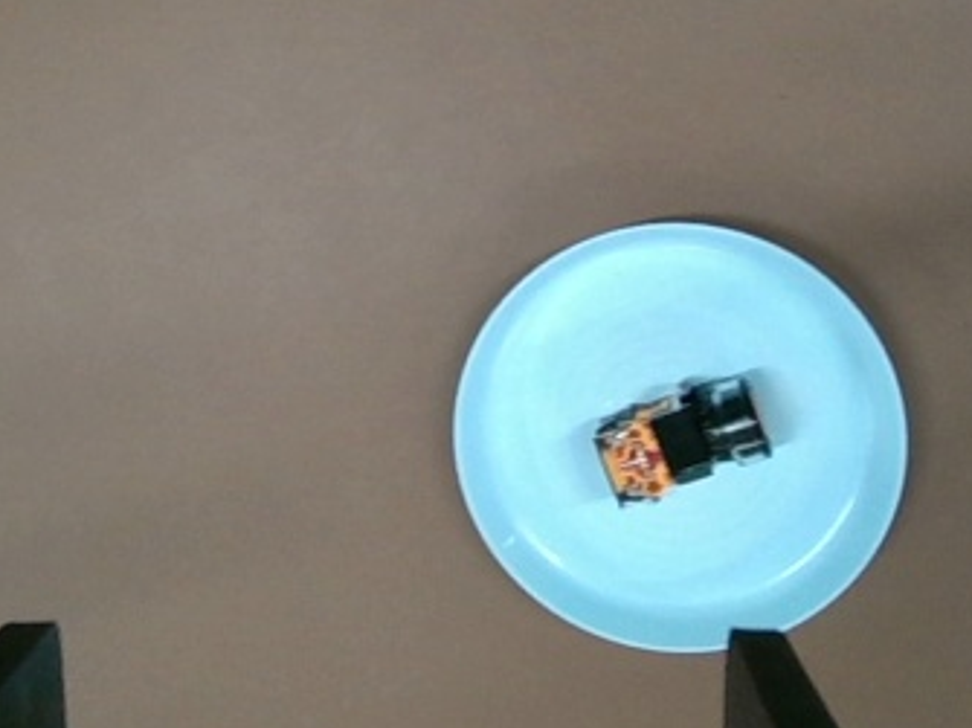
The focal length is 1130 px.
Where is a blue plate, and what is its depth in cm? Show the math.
Pixel: (645, 308)
Edge pixels: (469, 500), (891, 372)
Size in the image = √((891 − 469)² + (500 − 372)²) = 441 px
True size ≈ 18.5 cm
Distance from the camera = focal length × true size / size in the image = 1130 × 18.5 / 441 = 47.4 cm
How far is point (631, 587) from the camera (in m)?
0.49
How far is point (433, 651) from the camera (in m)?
0.52
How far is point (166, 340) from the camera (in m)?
0.52
